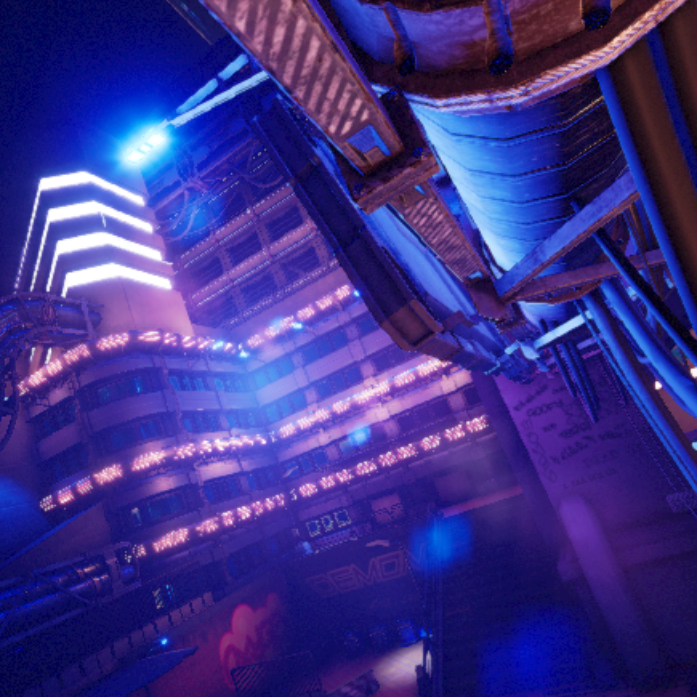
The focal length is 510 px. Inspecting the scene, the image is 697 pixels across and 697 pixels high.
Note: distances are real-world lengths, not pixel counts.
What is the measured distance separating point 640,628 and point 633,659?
3.43 ft

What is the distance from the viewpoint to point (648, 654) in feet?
56.0

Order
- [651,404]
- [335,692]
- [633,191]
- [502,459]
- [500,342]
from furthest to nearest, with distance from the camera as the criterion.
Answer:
[502,459] > [335,692] > [500,342] > [651,404] > [633,191]

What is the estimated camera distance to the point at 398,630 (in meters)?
28.8

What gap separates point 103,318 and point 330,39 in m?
34.9

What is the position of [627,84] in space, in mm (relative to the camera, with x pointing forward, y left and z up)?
(2236, -1125, 1072)

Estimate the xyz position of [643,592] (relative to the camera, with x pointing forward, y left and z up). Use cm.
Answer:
(1841, -1026, -859)

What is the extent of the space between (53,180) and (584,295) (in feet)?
128

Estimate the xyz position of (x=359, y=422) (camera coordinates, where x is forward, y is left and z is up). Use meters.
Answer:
(37.22, -0.68, -5.43)

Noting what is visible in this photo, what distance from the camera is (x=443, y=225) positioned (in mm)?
2983

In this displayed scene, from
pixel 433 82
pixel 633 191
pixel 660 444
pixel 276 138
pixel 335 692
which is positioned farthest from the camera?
pixel 335 692

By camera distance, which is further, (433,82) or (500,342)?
(500,342)

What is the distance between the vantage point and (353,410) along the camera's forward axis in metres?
37.8

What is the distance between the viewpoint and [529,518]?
88.7 feet

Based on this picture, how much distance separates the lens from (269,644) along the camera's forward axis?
29.4m

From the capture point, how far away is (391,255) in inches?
197

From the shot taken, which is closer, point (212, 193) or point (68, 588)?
point (68, 588)

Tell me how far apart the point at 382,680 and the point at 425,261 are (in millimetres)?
24047

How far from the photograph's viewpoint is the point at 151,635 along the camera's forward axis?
2298 cm

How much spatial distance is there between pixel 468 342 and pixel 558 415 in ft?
48.2

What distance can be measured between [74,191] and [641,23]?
39872 mm

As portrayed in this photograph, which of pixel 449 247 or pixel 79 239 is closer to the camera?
pixel 449 247

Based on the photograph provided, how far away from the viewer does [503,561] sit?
2519cm
